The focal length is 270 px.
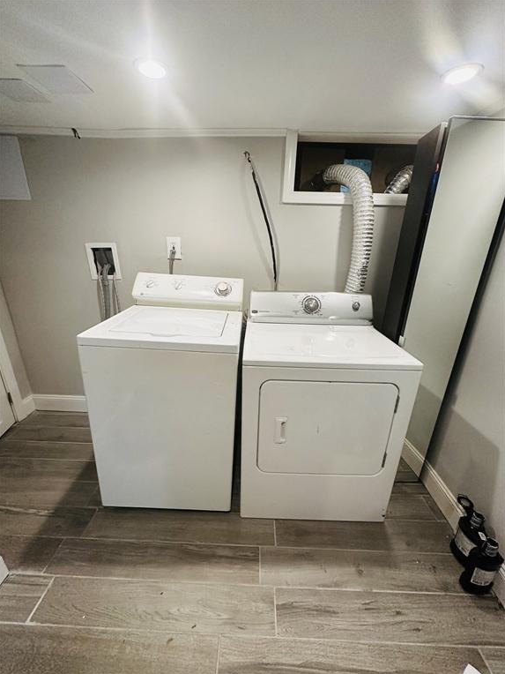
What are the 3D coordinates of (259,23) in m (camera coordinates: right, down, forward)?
(0.02, -0.93, 0.80)

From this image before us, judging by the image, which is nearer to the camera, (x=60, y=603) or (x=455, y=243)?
(x=60, y=603)

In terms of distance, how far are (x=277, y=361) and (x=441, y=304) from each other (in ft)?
3.31

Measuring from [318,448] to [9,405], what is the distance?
7.10 feet

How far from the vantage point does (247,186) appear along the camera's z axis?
1654 millimetres

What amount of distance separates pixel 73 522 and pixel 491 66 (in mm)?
2559

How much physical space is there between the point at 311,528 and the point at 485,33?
1.95 meters

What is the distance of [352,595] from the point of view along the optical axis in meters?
1.06

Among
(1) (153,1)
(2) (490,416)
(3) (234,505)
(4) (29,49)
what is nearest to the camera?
(1) (153,1)

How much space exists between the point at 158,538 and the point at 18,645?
0.50m

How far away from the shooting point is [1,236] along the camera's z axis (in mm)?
1767

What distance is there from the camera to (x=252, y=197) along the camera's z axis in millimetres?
1669

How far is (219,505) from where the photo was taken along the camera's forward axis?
135cm

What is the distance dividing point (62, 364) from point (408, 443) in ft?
8.30

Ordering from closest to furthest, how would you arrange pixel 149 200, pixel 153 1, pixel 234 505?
1. pixel 153 1
2. pixel 234 505
3. pixel 149 200

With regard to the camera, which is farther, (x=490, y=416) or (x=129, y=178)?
(x=129, y=178)

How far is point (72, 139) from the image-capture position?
5.30 feet

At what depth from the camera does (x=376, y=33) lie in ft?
2.71

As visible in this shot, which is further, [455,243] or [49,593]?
[455,243]

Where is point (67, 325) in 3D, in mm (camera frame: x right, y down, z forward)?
(-1356, -87, 1967)

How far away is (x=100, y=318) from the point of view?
1.94 meters

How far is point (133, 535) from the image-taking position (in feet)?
4.15

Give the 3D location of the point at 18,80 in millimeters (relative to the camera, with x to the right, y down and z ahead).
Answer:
(-980, -1075, 1127)
